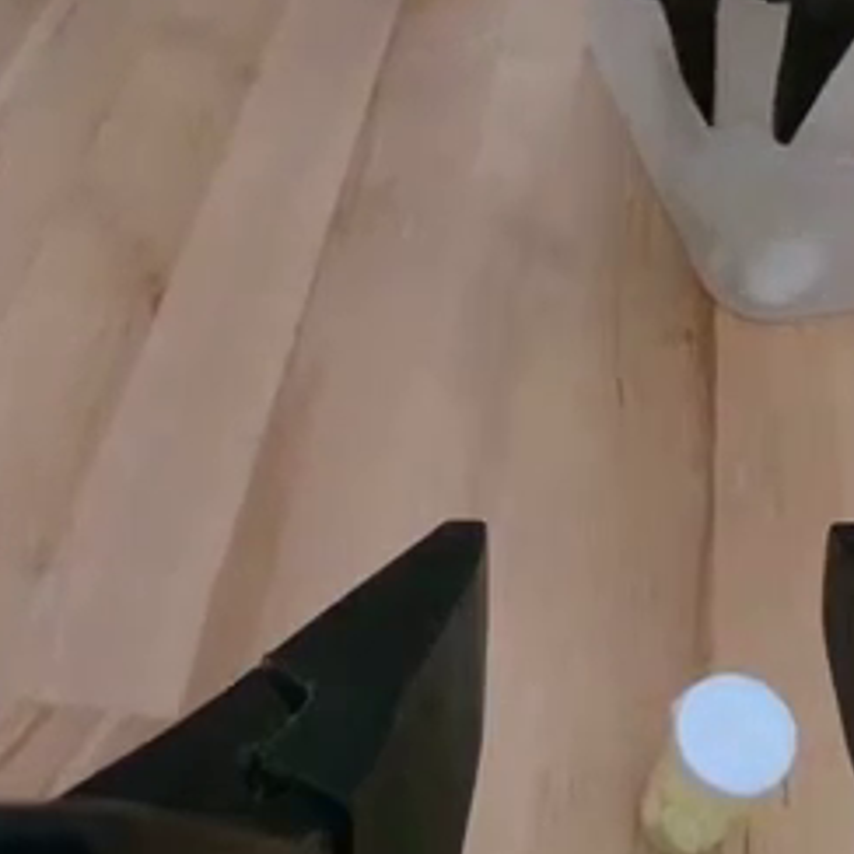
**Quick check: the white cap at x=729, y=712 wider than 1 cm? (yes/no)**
Yes

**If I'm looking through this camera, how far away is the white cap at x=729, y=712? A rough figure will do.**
24 cm

